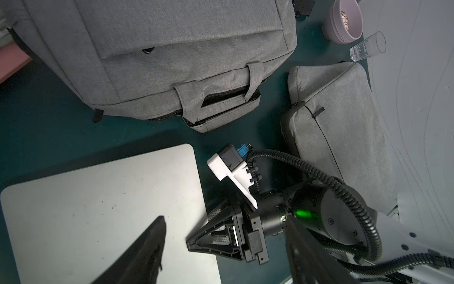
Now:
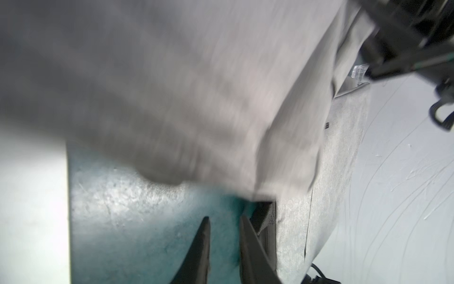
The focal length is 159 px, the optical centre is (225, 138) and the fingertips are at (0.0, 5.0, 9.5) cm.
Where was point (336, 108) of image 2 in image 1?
[327, 95]
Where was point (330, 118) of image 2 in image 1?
[324, 103]
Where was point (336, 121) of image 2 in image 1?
[332, 102]
